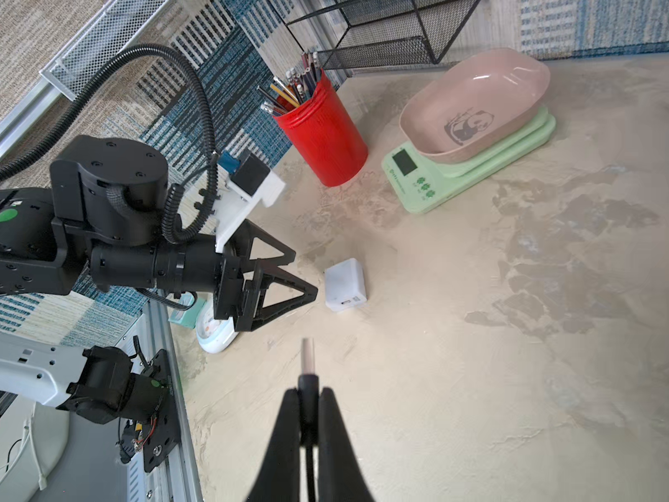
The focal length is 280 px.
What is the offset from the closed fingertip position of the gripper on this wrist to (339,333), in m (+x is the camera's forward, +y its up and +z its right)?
(0.274, -0.049, 0.012)

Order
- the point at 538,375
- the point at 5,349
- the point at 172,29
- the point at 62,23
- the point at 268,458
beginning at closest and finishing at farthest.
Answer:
the point at 268,458, the point at 538,375, the point at 5,349, the point at 62,23, the point at 172,29

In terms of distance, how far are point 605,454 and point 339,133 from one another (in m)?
0.44

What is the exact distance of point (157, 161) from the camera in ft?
0.71

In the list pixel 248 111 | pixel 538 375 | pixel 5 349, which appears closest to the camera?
pixel 538 375

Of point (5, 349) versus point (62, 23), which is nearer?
point (5, 349)

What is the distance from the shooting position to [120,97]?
53.6cm

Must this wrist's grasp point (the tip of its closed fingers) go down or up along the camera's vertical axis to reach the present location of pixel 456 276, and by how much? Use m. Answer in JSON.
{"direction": "up", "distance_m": 0.023}

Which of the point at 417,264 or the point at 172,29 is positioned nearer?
the point at 417,264

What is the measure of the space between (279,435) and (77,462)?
0.75m

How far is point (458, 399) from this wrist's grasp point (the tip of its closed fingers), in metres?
0.23

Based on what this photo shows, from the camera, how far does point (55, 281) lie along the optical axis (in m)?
0.20

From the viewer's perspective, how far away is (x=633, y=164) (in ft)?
0.97

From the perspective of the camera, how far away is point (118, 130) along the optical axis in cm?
55.5

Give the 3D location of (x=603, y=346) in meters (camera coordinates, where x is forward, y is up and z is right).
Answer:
(0.240, -0.070, 0.210)

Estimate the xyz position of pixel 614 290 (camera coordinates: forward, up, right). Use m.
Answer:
(0.254, -0.030, 0.231)

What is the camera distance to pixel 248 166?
0.855ft

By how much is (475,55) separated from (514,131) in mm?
126

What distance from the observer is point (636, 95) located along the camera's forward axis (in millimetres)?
328

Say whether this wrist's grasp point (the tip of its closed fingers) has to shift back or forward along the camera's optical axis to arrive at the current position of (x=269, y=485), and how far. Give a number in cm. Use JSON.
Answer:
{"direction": "back", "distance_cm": 3.6}

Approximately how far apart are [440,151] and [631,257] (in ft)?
0.69

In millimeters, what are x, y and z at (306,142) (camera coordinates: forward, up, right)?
(460, 167, -48)

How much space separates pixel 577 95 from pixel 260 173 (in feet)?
1.28

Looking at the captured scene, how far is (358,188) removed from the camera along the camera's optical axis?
1.626 feet

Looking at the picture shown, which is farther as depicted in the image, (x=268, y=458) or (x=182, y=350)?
(x=182, y=350)

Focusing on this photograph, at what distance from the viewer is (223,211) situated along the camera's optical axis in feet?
0.86

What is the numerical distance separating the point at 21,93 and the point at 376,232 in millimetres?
660
